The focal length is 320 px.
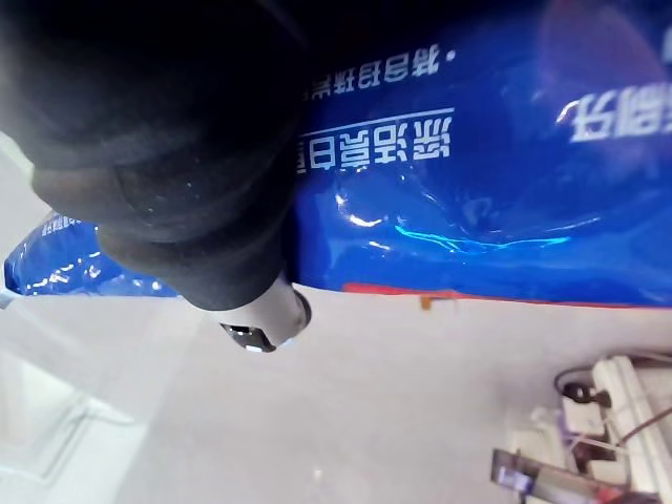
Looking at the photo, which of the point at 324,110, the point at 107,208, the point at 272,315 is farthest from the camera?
the point at 272,315

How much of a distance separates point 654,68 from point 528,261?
1.79 inches

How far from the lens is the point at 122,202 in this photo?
0.196 ft

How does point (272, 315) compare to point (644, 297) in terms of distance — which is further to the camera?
point (272, 315)

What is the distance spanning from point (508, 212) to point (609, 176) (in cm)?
2.1

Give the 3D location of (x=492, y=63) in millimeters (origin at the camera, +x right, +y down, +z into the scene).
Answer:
(36, -43, 69)

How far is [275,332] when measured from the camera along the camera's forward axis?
0.123 metres

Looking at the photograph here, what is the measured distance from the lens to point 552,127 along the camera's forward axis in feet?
0.231

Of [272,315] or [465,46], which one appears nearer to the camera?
[465,46]

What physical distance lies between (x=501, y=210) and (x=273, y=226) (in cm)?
5.9

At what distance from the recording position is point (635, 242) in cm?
7.0

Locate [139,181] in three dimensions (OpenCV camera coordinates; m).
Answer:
(-0.034, -0.015, 0.058)

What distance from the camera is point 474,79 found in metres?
0.071

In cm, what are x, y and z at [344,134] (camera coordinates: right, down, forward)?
(0.5, -3.4, 8.5)

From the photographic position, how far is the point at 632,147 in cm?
6.7

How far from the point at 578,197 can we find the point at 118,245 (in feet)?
0.356

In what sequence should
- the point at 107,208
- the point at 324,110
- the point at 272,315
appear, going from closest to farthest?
1. the point at 107,208
2. the point at 324,110
3. the point at 272,315

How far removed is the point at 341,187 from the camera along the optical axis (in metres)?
0.091

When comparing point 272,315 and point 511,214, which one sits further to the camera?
point 272,315

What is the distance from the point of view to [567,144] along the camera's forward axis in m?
0.071

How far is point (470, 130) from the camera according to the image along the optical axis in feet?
0.250

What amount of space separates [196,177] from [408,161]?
5.2 cm

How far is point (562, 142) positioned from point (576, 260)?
1.09 inches
